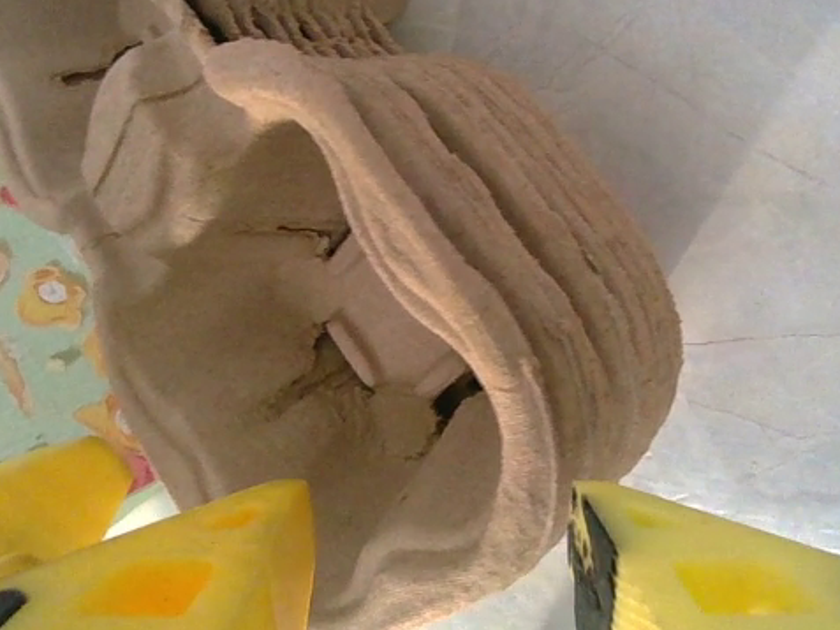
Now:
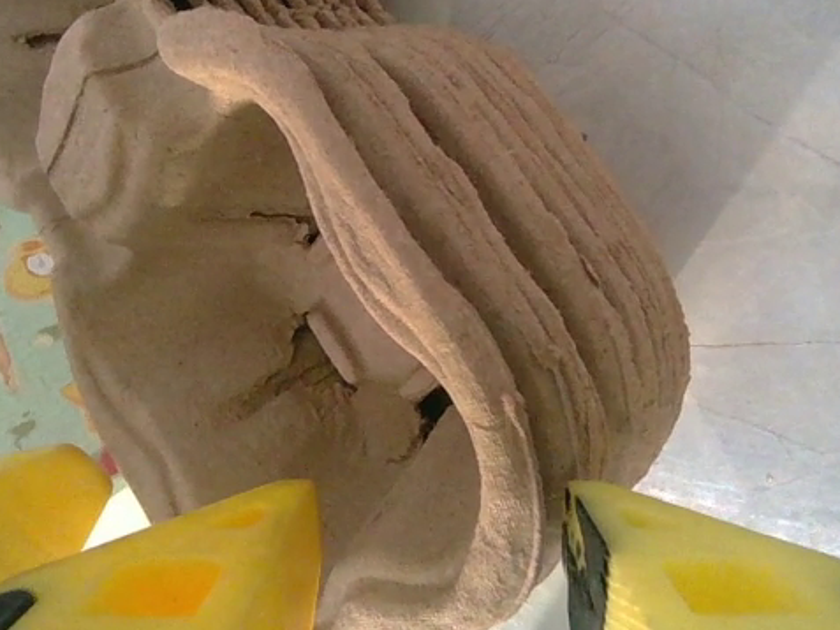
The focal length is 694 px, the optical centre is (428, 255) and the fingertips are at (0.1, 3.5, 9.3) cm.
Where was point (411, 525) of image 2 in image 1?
[437, 500]
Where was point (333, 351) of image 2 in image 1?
[353, 355]
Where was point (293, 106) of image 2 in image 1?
[330, 119]
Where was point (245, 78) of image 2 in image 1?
[286, 97]
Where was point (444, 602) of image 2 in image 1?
[471, 561]
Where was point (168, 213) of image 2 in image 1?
[204, 227]
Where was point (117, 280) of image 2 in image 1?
[152, 293]
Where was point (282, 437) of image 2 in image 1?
[307, 437]
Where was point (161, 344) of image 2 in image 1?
[192, 352]
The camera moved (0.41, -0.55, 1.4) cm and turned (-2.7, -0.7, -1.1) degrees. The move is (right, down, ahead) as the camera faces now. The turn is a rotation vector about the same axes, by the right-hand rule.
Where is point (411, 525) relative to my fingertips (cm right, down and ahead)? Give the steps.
Same point in image 1: (437, 500)
Lens distortion: small
With the camera's turn undone = (437, 500) rotated by (2.7, 0.7, 1.1) degrees = (441, 464)
Shift in y = 464 − 525 = -61 px
Pixels from centre = 464 − 255 = 209 px
Depth = (focal length × move down − pixels from centre × move ahead) / shift = (694 × (-0.55) − 209 × 1.4) / (-61) = (-381.7 − 292.6) / (-61) = -674.3 / (-61) = 11.1 cm
Right of the camera = (x − centre x) × depth / focal length = (411 − 428) × 11.1 / 694 = -0.3 cm
Down from the camera = (y − centre y) × depth / focal length = (525 − 255) × 11.1 / 694 = 4.3 cm
Offset = (right, down, depth) − fingertips = (-0.3, 4.3, 11.1) − (0.1, 3.5, 9.3) = (-0.4, 0.8, 1.8) cm
Would closing now pinch that exact spot? maybe
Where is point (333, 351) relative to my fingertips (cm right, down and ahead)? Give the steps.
Same point in image 1: (353, 355)
Lens distortion: small
With the camera's turn undone = (353, 355) rotated by (2.7, 0.7, 1.1) degrees = (360, 320)
Shift in y = 320 − 351 = -31 px
Pixels from centre = 320 − 255 = 65 px
Depth = (focal length × move down − pixels from centre × move ahead) / shift = (694 × (-0.55) − 65 × 1.4) / (-31) = (-381.7 − 91) / (-31) = -472.7 / (-31) = 15.2 cm
Right of the camera = (x − centre x) × depth / focal length = (333 − 428) × 15.2 / 694 = -2.1 cm
Down from the camera = (y − centre y) × depth / focal length = (351 − 255) × 15.2 / 694 = 2.1 cm
Offset = (right, down, depth) − fingertips = (-2.1, 2.1, 15.2) − (0.1, 3.5, 9.3) = (-2.2, -1.4, 5.9) cm
Would closing now pinch that exact spot? no
